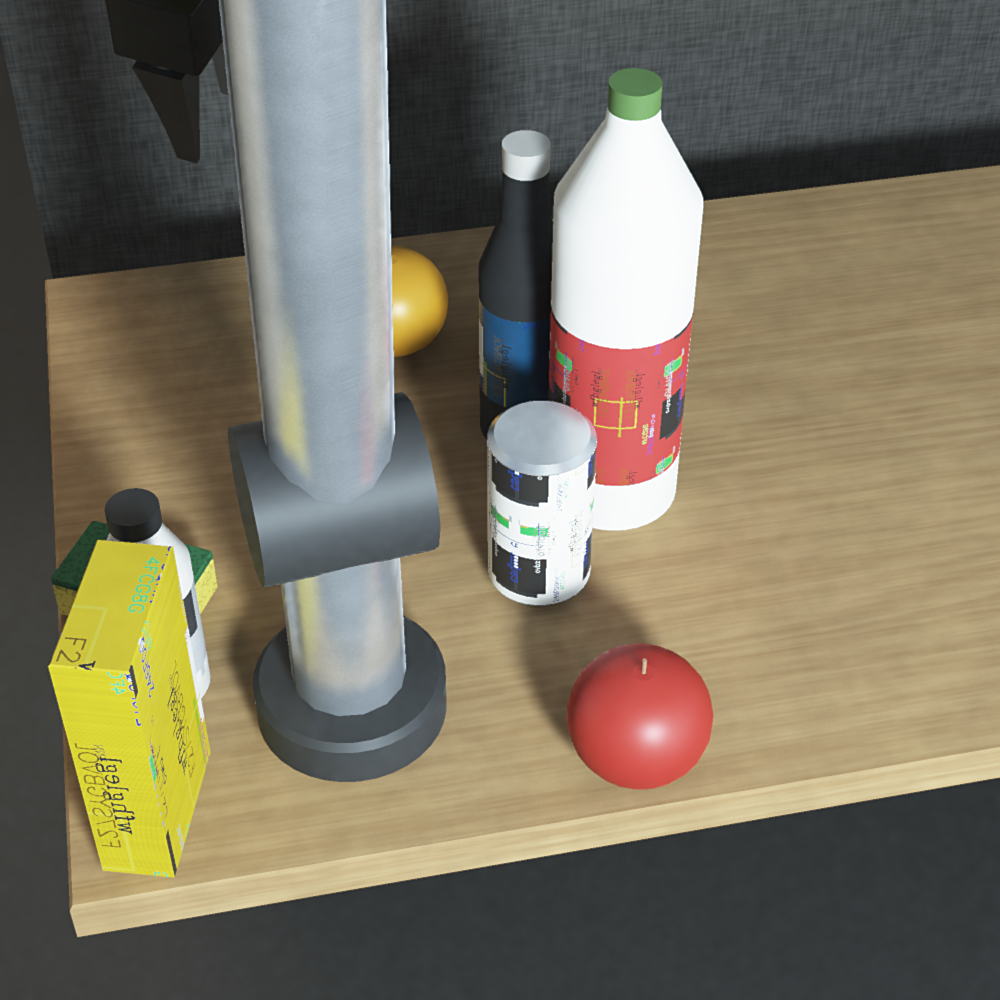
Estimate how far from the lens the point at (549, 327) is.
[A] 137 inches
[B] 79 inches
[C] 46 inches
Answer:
[C] 46 inches
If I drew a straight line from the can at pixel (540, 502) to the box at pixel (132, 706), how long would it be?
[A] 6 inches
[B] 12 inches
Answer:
[B] 12 inches
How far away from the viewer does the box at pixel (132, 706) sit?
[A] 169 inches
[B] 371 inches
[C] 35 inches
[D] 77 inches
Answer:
[C] 35 inches
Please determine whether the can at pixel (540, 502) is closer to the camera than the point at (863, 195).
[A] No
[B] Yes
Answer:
[B] Yes
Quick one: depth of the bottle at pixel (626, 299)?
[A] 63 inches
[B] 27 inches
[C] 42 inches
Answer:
[C] 42 inches
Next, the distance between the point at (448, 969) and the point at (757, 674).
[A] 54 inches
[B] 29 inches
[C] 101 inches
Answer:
[B] 29 inches
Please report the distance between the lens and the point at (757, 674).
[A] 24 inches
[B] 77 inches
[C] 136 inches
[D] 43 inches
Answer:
[D] 43 inches
